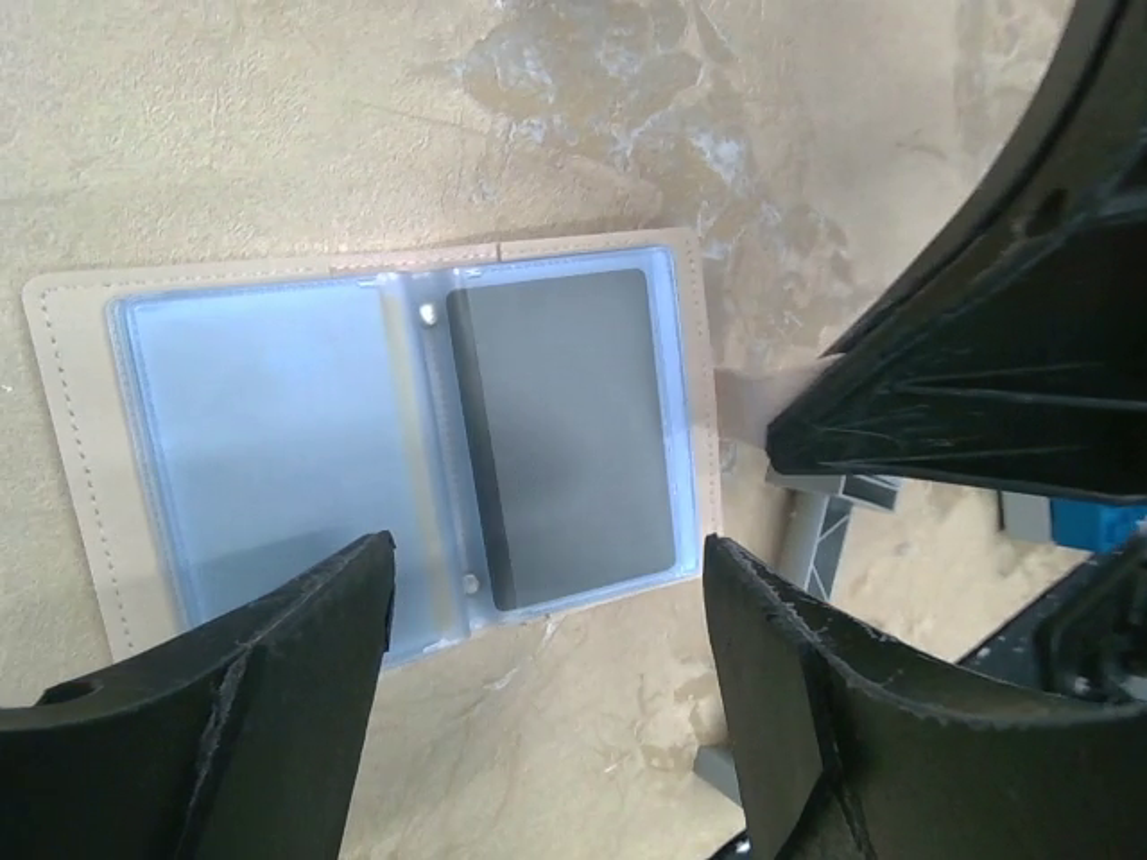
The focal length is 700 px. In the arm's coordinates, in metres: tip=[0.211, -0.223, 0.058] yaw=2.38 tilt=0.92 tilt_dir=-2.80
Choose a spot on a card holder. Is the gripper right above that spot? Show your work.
Card holder: at (491, 411)
Going straight down, the gripper lands at: (474, 522)
Error right in the image ≈ 0.003 m
Error up in the image ≈ 0.029 m
Image right, in the arm's axes = (cos(yaw), sin(yaw)) = (cos(2.38), sin(2.38)) = (-0.724, 0.690)
Image up, in the arm's axes = (-sin(yaw), cos(yaw)) = (-0.690, -0.724)
Move = error right × image right + error up × image up = 0.003 × (-0.724, 0.690) + 0.029 × (-0.690, -0.724) = (-0.022, -0.019) m
Goal = tip + move = (0.211, -0.223) + (-0.022, -0.019) = (0.189, -0.242) m
Distance to move = √((-0.022)² + (-0.019)²) = 0.029 m
Lined up (within 0.02 m)? 0.029 ≥ 0.02, so no
